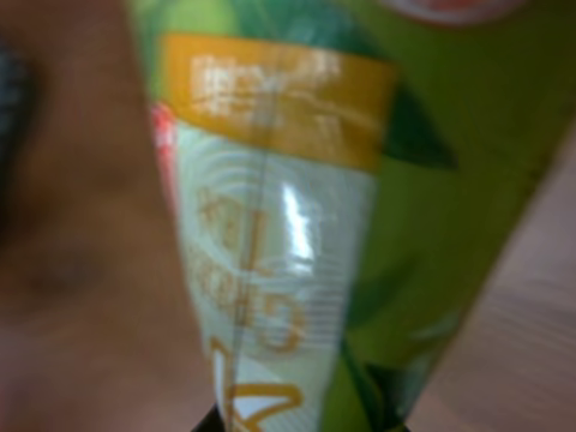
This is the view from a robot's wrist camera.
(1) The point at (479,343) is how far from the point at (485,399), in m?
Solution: 0.040 meters
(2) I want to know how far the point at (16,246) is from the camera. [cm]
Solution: 49.6 centimeters
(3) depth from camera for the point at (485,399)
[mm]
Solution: 287 millimeters
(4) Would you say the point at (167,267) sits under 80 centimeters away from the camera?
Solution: yes
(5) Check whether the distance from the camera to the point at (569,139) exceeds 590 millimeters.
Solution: no
